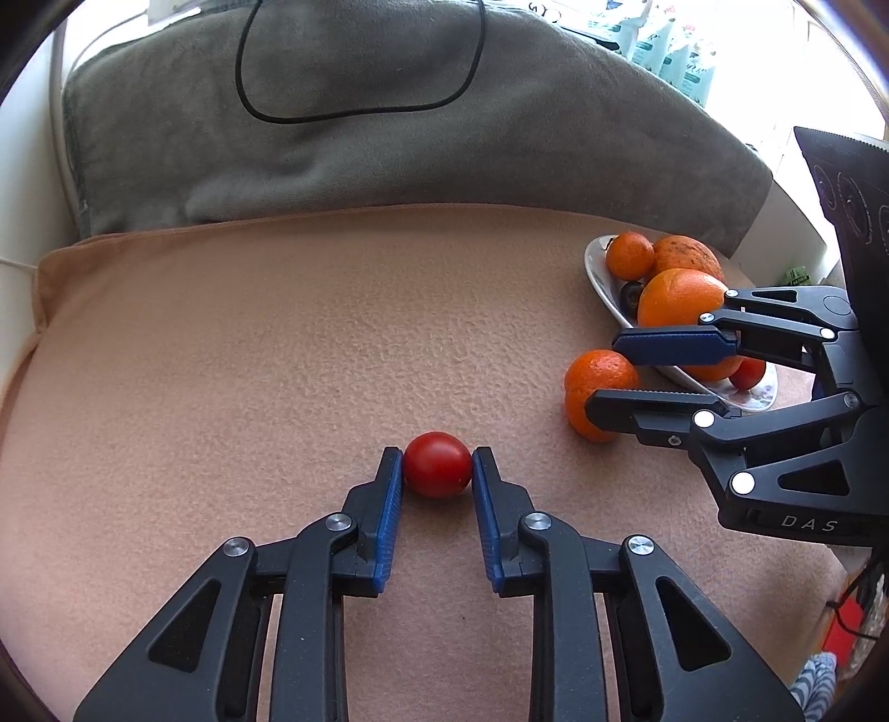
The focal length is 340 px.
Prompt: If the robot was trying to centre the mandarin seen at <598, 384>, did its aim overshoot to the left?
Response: Yes.

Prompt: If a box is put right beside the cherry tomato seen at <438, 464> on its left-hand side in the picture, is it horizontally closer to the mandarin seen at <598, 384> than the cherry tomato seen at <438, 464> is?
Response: No.

